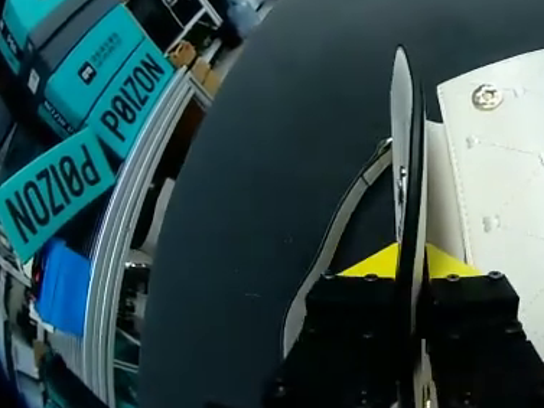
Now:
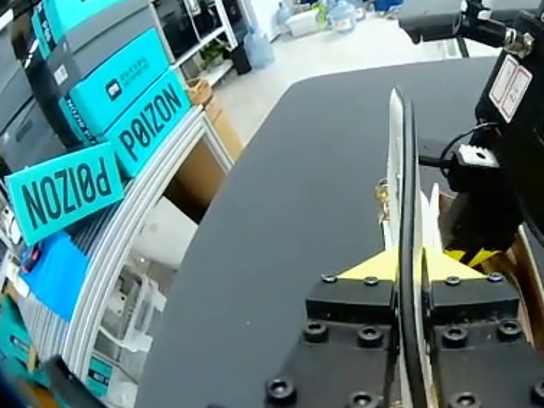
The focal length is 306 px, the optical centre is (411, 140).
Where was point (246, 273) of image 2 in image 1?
[231, 203]
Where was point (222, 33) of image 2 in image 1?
[205, 14]
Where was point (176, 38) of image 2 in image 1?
[158, 32]
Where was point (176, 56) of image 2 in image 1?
[163, 49]
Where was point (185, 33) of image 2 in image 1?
[166, 25]
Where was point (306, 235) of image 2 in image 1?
[302, 130]
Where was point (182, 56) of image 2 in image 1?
[169, 48]
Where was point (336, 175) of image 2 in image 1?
[333, 56]
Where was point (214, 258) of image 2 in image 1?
[196, 200]
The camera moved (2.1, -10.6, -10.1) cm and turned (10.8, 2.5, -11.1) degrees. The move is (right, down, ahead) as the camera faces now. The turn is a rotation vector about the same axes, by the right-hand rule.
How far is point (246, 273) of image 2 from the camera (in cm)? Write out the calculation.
Same point in image 1: (231, 203)
Lens distortion: too large to triangulate
Estimated depth ~ 33.9 cm
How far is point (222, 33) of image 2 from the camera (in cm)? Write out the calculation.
Same point in image 1: (205, 14)
Lens distortion: too large to triangulate
Estimated depth ~ 331.7 cm
